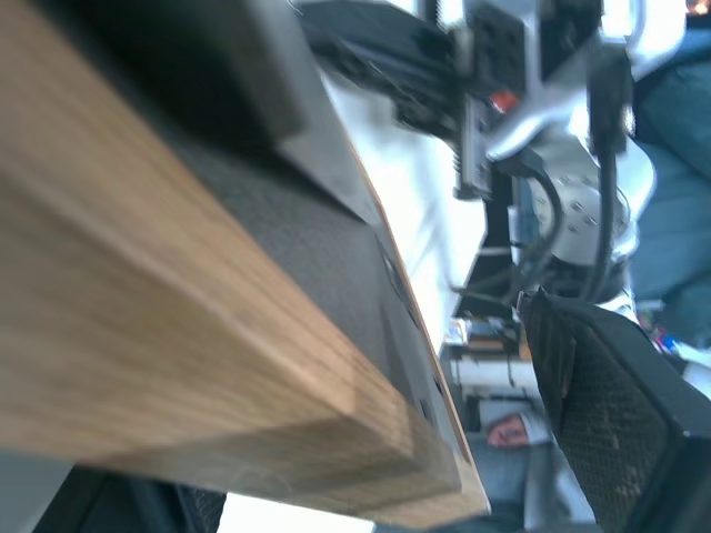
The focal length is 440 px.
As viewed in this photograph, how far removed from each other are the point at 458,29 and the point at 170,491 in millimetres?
190

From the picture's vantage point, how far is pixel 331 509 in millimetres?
79

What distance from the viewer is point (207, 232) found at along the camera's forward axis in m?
0.046

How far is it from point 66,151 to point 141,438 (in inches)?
1.38

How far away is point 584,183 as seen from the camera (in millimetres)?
235

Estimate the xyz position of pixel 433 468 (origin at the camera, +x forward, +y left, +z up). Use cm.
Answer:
(7.1, -1.3, -3.3)

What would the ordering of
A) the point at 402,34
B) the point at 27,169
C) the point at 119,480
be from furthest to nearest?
the point at 402,34 → the point at 119,480 → the point at 27,169

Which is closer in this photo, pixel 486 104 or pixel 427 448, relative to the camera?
pixel 427 448

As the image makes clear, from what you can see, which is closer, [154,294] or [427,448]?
[154,294]

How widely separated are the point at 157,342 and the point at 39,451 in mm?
25

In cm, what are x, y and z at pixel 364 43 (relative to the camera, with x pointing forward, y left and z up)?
(16.2, -0.4, 8.4)

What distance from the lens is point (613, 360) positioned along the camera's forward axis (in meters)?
0.064

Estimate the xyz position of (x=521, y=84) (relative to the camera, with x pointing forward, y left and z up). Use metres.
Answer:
(0.184, -0.071, 0.078)

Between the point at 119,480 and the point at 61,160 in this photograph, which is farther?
the point at 119,480

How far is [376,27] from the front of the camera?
164 millimetres

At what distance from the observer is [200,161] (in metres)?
0.056

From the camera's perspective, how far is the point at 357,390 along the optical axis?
57 millimetres

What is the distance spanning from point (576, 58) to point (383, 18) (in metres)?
0.079

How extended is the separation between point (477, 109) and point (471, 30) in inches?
1.22

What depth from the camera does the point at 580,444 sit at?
72 millimetres

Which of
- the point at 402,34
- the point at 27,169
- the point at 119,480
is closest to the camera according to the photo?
the point at 27,169

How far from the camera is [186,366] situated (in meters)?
0.044

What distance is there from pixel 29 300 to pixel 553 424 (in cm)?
8.2
